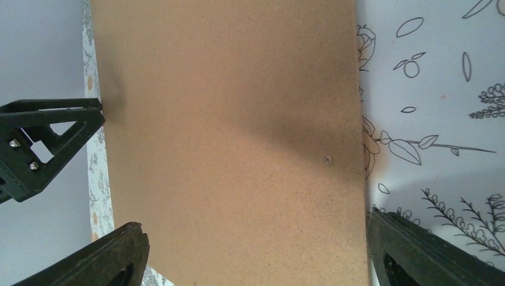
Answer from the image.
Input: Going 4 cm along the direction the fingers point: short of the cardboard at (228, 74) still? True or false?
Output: True
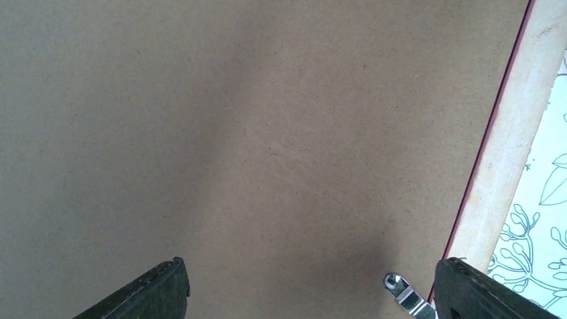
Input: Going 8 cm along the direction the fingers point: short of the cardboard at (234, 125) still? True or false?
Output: False
